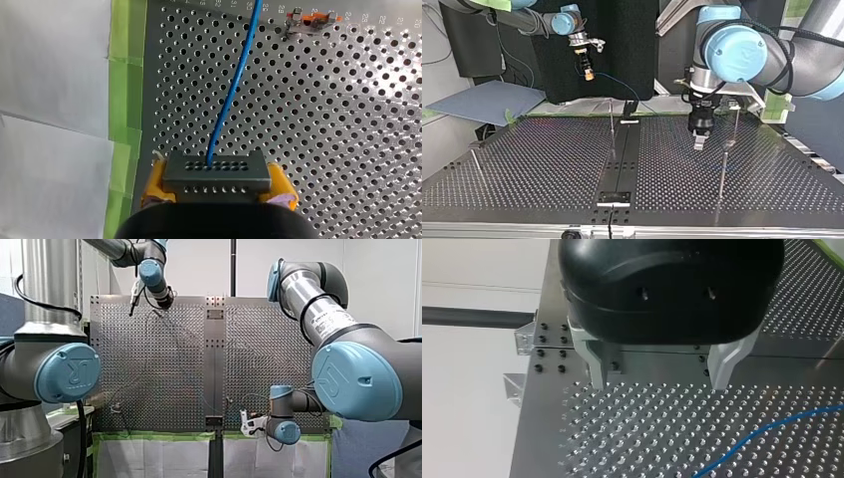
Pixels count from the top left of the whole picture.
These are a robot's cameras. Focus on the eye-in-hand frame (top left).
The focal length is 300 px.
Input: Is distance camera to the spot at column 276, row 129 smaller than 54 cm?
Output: yes
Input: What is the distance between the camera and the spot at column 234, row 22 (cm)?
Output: 38.7 cm
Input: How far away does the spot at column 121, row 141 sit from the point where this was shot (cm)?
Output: 45.3 cm
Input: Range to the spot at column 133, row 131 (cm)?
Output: 44.6 cm
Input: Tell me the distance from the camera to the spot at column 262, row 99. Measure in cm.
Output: 40.5 cm
